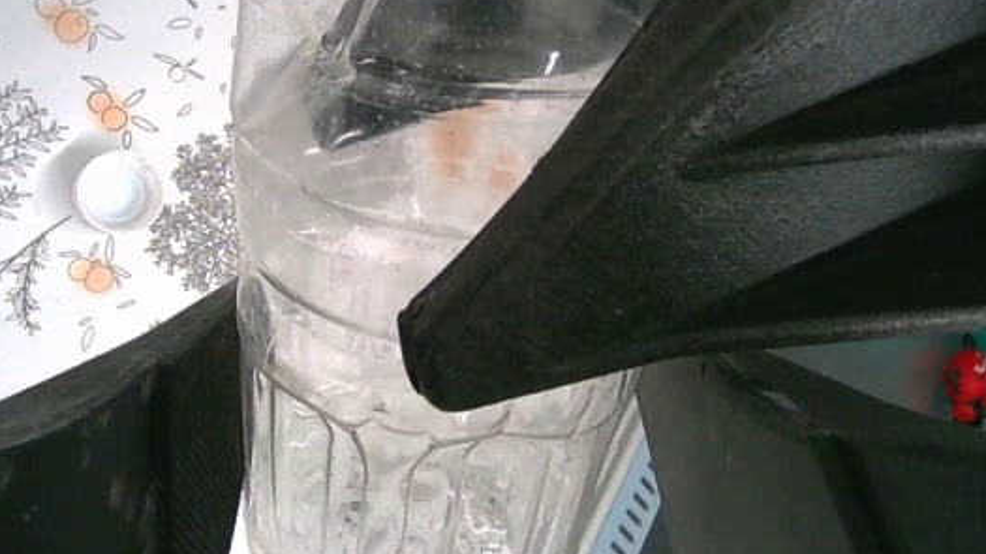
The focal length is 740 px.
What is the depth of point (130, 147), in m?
0.285
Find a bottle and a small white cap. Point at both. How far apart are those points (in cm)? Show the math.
Bottle: pixel (429, 521), depth: about 12.1 cm
Small white cap: pixel (119, 190), depth: about 28.1 cm
Gap across the image: about 13.4 cm
Depth gap = 28.1 - 12.1 = 16.0 cm
Distance = sqrt(gap across the image^2 + depth gap^2) = sqrt(13.4^2 + 16.0^2) = 20.9 cm
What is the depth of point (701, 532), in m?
0.102
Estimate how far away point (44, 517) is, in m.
0.070
